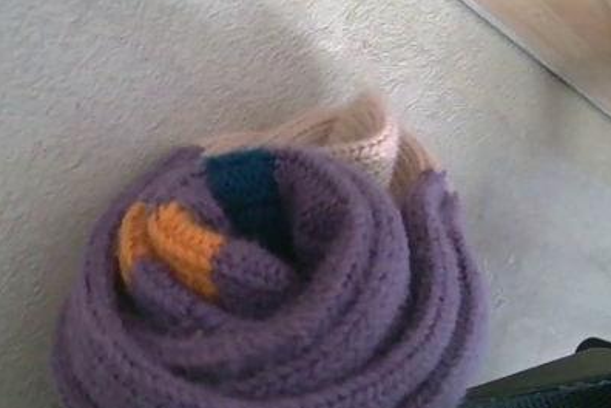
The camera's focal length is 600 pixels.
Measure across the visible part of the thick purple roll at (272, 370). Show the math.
Real size ≈ 5.0 cm
Edges: (54, 370), (474, 370)
Size in pixels = 474 − 54 = 420 px
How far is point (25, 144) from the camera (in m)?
0.084
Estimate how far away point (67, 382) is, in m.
0.070
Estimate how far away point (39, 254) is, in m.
0.088
